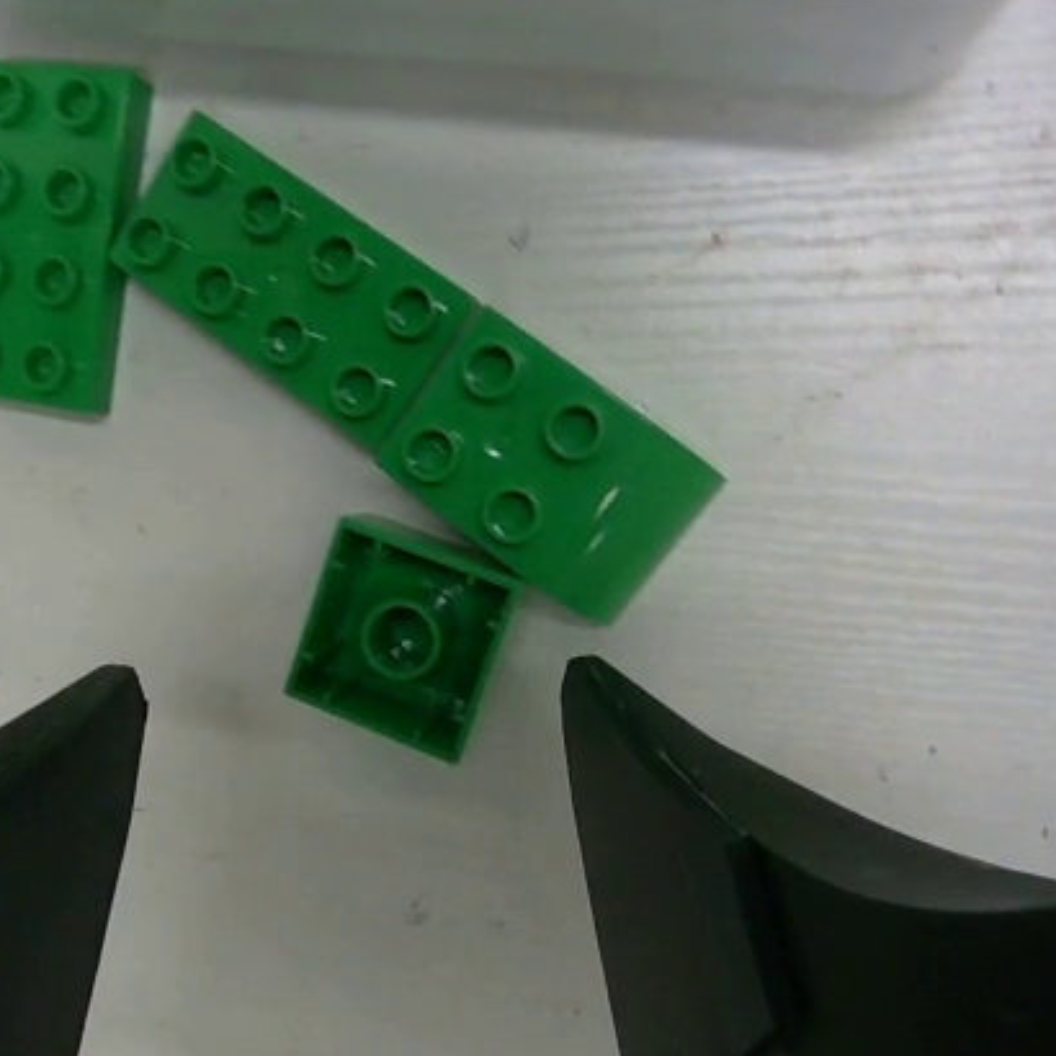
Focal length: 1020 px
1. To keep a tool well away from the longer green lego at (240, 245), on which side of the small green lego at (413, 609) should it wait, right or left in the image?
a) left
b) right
b) right
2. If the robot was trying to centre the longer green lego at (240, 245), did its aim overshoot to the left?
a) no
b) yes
a) no
